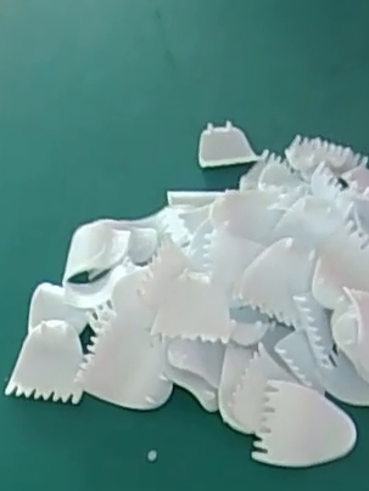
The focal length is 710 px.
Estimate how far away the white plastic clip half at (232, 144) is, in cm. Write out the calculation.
Edge pixels: (198, 155), (260, 156)
Actual size ≈ 4.5 cm
Size in pixels = √((260 - 198)² + (156 - 155)²) = 62 px
Depth = focal length × actual size / size in pixels = 710 × 4.5 / 62 = 51.5 cm
